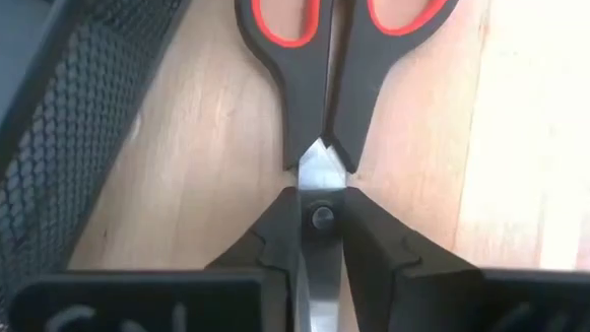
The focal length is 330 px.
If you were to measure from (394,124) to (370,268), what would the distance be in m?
0.036

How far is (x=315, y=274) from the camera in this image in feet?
0.288

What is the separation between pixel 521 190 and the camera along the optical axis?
90 millimetres

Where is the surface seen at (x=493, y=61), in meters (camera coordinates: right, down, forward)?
(0.052, -0.028, 0.087)

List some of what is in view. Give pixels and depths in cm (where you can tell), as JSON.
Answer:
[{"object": "pivot", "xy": [318, 217], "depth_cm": 8.5}, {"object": "black organizer", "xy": [52, 150]}, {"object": "red-handled scissors", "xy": [304, 40], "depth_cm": 8.1}]

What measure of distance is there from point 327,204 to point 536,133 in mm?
60

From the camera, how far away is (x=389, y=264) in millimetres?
62

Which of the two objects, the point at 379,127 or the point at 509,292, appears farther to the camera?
the point at 379,127

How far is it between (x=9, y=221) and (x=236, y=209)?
0.172 ft

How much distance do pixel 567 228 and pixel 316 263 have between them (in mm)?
70

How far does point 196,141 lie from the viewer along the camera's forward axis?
0.278 ft

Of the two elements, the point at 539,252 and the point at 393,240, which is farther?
the point at 539,252

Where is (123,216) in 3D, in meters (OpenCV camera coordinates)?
(-0.044, 0.013, 0.083)

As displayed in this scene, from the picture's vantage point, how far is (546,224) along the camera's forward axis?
91 millimetres

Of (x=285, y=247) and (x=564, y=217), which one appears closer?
(x=285, y=247)

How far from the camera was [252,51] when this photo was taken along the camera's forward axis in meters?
0.083

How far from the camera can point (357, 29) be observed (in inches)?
3.08

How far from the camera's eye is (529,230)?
9.1 cm
